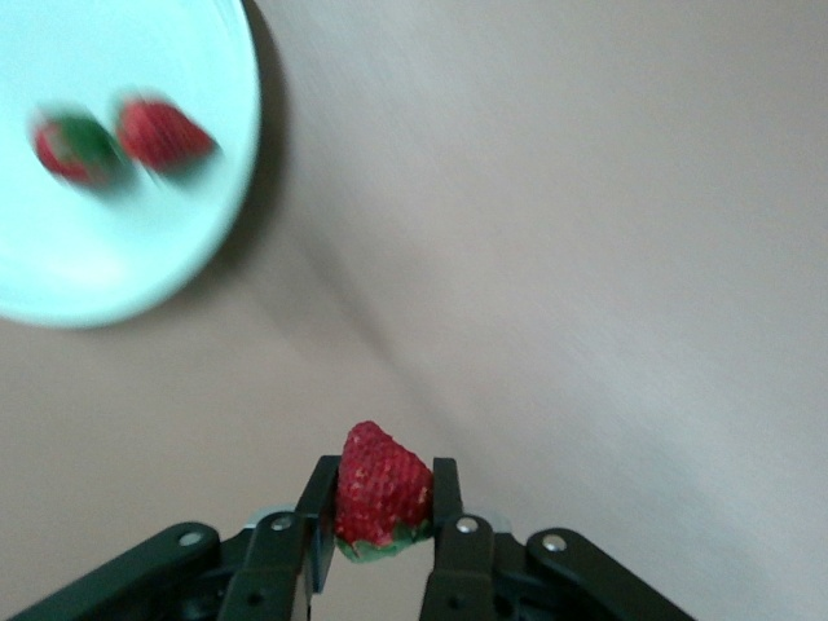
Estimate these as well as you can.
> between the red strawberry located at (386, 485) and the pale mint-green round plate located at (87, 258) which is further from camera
pale mint-green round plate
